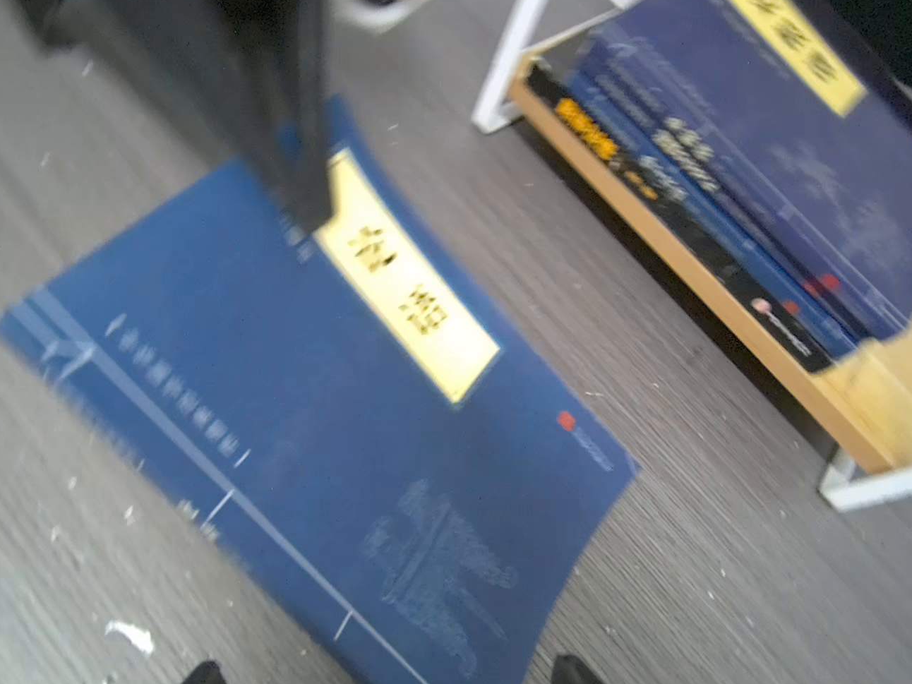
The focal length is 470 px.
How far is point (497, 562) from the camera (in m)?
0.176
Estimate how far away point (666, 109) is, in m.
0.216
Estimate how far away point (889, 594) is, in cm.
24.8
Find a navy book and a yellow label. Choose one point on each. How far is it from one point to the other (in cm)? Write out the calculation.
Navy book: pixel (315, 380), depth ≈ 15.2 cm
Yellow label: pixel (375, 257), depth ≈ 17.4 cm
Offset across the image ≈ 4.7 cm
Depth offset = 17.4 − 15.2 = 2.2 cm
Total distance = √(offset across the image² + depth offset²) = √(4.7² + 2.2²) = 5.2 cm
